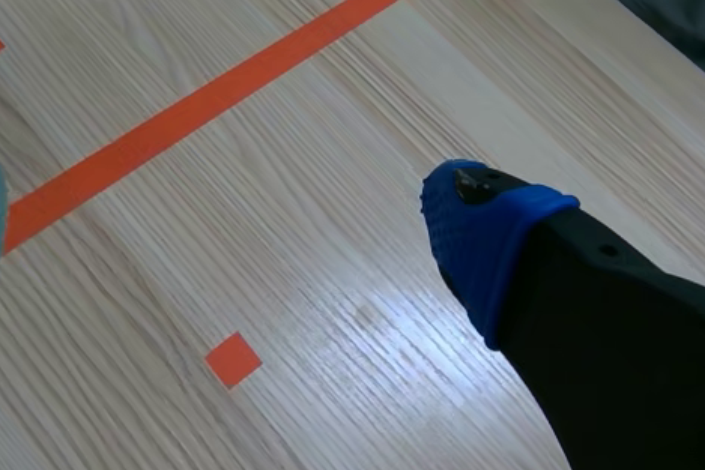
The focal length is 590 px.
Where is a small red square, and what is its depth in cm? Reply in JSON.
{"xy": [232, 359], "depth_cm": 27.7}
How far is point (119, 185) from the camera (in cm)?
30.5
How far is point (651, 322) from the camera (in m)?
0.068
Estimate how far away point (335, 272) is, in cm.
30.7
